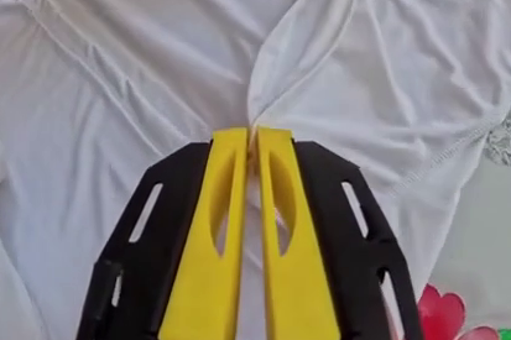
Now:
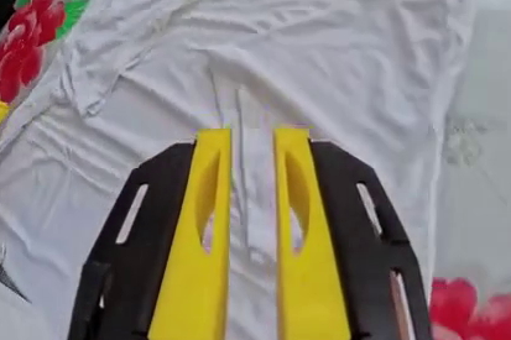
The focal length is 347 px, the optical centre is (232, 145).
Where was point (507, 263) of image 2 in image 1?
[508, 293]
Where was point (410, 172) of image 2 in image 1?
[439, 148]
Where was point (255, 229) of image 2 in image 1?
hidden
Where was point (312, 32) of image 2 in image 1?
out of view
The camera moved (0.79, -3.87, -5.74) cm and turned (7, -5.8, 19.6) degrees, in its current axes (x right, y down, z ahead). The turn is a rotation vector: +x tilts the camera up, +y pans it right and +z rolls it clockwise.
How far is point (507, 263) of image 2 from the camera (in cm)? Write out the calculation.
Match in image 1: (508, 293)
Lens distortion: too large to triangulate
Depth: about 18.0 cm
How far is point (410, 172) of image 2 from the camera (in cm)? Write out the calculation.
Match in image 1: (439, 148)
Lens distortion: too large to triangulate
Depth: about 22.2 cm
